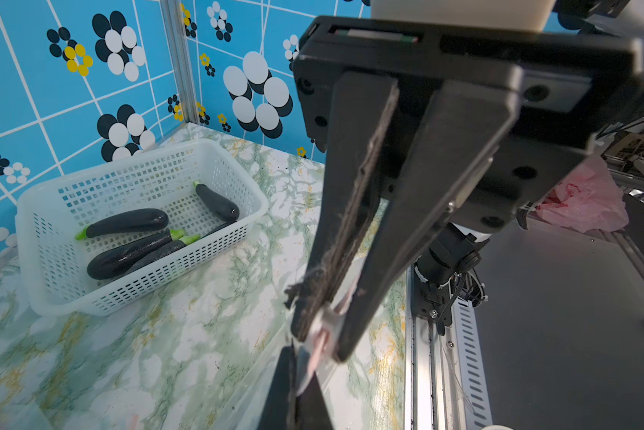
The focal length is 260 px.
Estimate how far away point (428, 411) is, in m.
0.380
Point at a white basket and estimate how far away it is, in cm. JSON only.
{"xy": [152, 178], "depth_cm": 55.7}
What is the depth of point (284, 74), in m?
0.716
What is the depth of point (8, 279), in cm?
43.8
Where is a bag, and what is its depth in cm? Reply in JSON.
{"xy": [584, 206], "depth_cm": 64.3}
